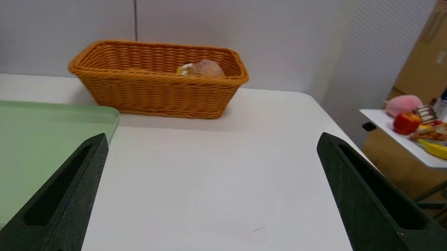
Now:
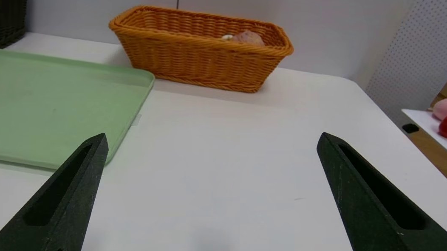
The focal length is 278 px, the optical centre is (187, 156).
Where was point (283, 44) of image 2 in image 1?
[239, 72]
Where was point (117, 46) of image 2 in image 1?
[79, 84]
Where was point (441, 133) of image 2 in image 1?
[395, 130]
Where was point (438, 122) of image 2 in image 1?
[392, 119]
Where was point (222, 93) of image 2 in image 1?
[187, 122]
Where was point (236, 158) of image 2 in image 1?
[203, 191]
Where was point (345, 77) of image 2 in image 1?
[301, 91]
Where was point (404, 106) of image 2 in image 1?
[361, 107]
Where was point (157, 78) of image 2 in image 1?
[121, 113]
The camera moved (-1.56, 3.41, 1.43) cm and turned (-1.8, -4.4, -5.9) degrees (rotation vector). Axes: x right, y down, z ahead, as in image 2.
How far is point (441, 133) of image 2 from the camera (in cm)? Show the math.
In image 1: (395, 130)
Lens distortion: small
With the camera's turn undone = (395, 130) rotated by (1.8, 4.4, 5.9) degrees = (433, 143)
Parallax in y = 143 - 133 = 10 px
Pixels from centre = 143 - 156 = -13 px
Depth = (focal length · move down - pixels from centre · move ahead) / parallax = (278 · 3.41 - (-13) · 1.43) / 10 = (947.98 - (-18.59)) / 10 = 966.57 / 10 = 96.7 cm
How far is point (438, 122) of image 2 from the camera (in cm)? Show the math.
In image 1: (392, 119)
Lens distortion: small
With the camera's turn undone = (392, 119) rotated by (1.8, 4.4, 5.9) degrees = (431, 131)
Parallax in y = 131 - 122 = 9 px, too small to triangulate
Estimated depth ≈ 106.0 cm
